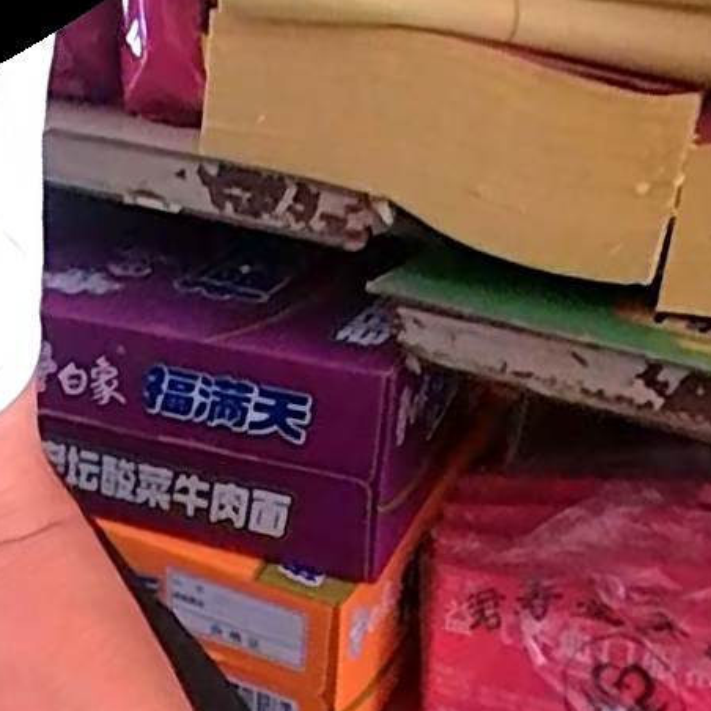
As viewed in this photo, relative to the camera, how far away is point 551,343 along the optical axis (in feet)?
1.84

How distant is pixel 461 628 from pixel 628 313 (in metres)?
0.27

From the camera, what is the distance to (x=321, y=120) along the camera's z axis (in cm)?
57.9

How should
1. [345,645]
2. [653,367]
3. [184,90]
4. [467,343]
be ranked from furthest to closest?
[184,90] → [345,645] → [467,343] → [653,367]

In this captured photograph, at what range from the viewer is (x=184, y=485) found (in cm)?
65.7

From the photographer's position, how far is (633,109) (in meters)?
0.54

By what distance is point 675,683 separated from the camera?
640 mm

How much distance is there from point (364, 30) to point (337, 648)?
38.1 cm

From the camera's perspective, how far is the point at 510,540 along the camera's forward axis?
716 mm

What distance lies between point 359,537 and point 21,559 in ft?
1.21

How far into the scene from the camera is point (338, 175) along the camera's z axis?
1.910ft

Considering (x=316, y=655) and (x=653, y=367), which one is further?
(x=316, y=655)

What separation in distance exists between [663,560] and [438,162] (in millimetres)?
311

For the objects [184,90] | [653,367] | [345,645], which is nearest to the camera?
[653,367]

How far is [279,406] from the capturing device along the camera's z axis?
24.14 inches

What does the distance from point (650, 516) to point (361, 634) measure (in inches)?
8.49

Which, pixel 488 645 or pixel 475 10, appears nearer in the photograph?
pixel 475 10

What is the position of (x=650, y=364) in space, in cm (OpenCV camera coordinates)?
(15.5, 0.5, 52.6)

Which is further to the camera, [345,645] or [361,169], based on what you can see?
[345,645]

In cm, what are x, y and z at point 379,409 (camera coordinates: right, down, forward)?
(1.5, 3.3, 60.0)

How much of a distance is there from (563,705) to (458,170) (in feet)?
1.17

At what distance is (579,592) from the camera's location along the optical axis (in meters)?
0.65

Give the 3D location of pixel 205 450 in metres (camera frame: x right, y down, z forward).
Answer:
(-0.099, 0.063, 0.644)
